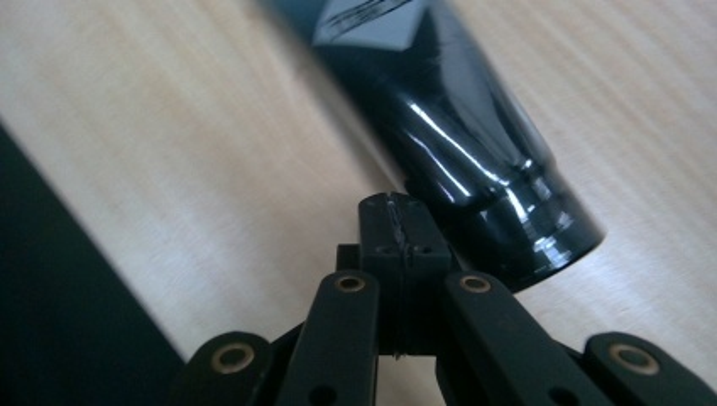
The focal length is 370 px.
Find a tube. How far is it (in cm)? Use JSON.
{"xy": [401, 56], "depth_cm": 10.5}
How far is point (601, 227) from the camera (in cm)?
12.2
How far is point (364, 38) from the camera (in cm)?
10.7
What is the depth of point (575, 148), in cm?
12.4
